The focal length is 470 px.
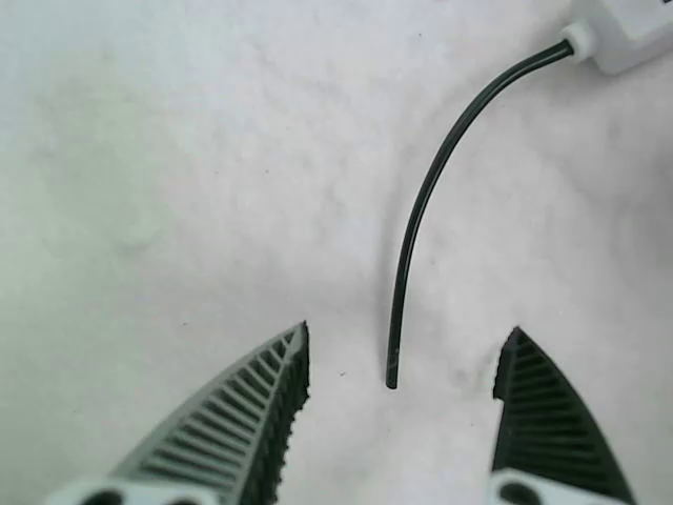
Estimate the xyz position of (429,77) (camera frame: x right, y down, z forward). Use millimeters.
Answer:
(31, -60, 161)

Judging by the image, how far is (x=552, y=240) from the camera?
0.154 metres

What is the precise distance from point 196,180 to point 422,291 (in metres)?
0.088

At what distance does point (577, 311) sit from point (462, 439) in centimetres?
5.5

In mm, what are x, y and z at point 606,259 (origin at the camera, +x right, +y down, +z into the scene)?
(85, 2, 151)

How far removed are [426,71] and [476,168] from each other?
1.47 inches

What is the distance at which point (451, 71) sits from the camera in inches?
6.27

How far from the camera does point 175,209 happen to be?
0.552 feet

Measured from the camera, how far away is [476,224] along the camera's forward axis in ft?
0.518

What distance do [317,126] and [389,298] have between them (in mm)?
65

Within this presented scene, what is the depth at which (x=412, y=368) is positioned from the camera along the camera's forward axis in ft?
0.516

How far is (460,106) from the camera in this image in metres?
0.158

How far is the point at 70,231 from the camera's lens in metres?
0.173

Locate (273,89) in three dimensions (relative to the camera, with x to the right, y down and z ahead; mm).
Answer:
(-23, -58, 168)

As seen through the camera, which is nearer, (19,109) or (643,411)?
(643,411)

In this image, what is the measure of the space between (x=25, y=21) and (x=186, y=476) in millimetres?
184

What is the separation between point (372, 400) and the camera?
158 millimetres

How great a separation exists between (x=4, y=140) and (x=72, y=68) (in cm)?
3.7

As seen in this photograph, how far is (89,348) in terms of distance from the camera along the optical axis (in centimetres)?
17.1
